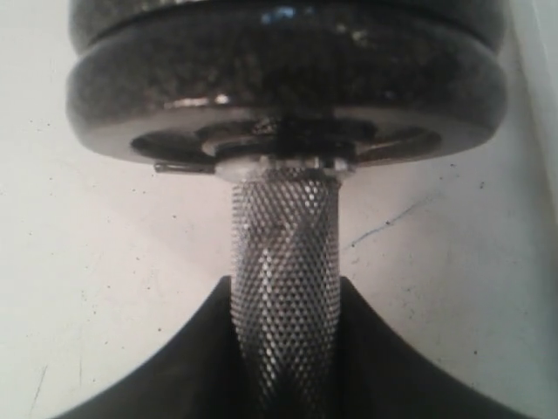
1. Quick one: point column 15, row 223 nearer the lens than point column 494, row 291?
No.
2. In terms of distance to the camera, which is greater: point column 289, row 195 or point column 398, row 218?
point column 398, row 218
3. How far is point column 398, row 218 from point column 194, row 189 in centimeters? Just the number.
8.4
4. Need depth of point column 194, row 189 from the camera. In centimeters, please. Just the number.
18.4
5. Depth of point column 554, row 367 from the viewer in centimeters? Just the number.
13.6
